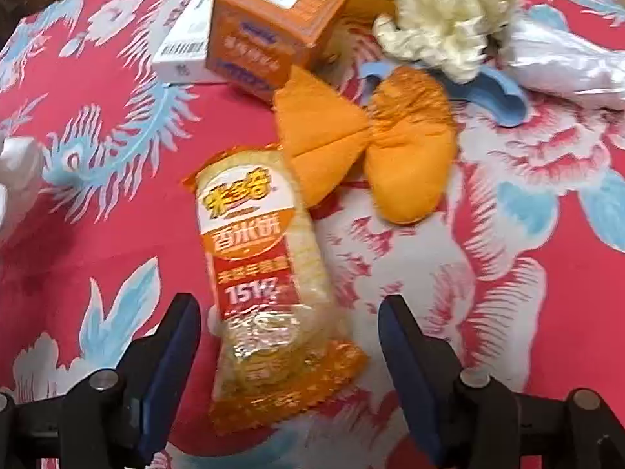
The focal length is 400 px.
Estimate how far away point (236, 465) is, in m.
0.111
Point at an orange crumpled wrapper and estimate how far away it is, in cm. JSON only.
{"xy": [378, 141], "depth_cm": 13.7}
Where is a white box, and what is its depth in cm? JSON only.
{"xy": [184, 38], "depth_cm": 20.2}
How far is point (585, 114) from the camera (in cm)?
14.6
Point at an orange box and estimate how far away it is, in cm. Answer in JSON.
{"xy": [278, 25], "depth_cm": 13.7}
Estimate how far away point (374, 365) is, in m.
0.120
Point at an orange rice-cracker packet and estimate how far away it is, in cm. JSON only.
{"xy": [262, 251], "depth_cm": 12.6}
